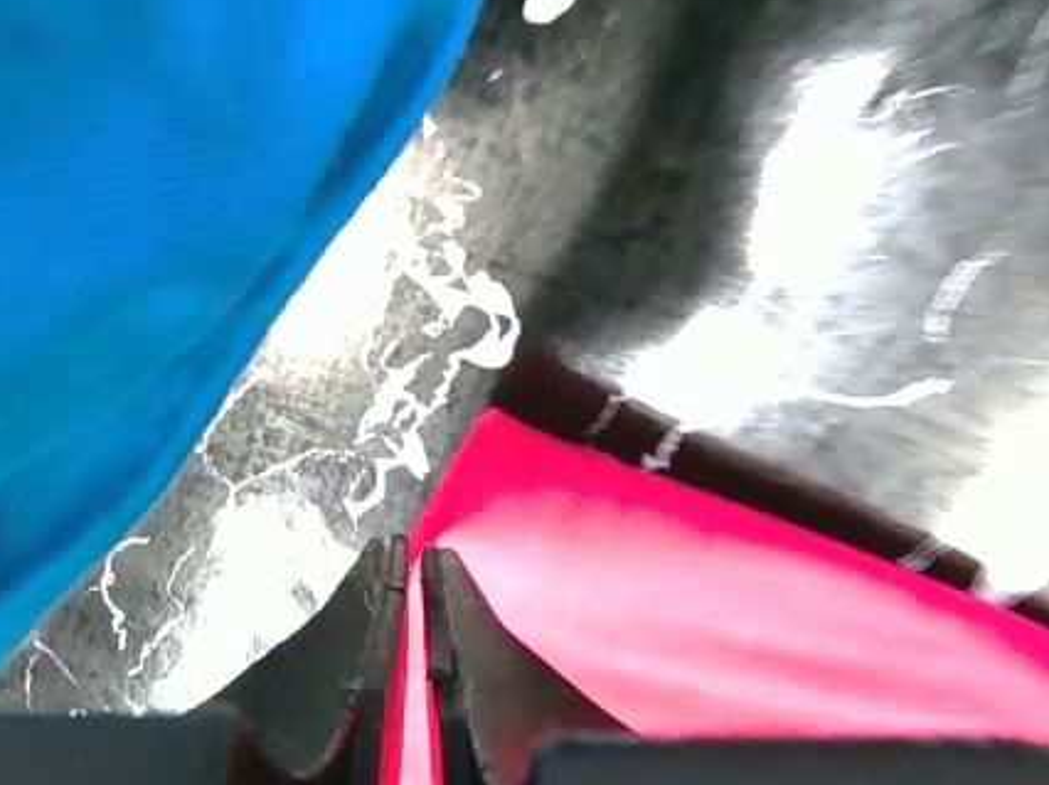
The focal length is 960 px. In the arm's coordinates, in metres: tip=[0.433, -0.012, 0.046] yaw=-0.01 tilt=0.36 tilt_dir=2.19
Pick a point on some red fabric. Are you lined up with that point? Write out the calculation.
Red fabric: at (700, 616)
Going straight down, the gripper lands at: (444, 480)
Error right in the image ~ 0.047 m
Error up in the image ~ -0.020 m
Image right, in the arm's axes = (cos(yaw), sin(yaw)) = (cos(-0.01), sin(-0.01)) = (1.000, -0.010)
Image up, in the arm's axes = (-sin(yaw), cos(yaw)) = (0.010, 1.000)
Move = error right * image right + error up * image up = 0.047 * (1.000, -0.010) + (-0.020) * (0.010, 1.000) = (0.047, -0.020) m
Target = tip + move = (0.433, -0.012) + (0.047, -0.020) = (0.480, -0.032) m
Length of the move = sqrt(0.047**2 + (-0.020)**2) = 0.051 m
Lined up (within 0.02 m)? 0.051 >= 0.02, so no
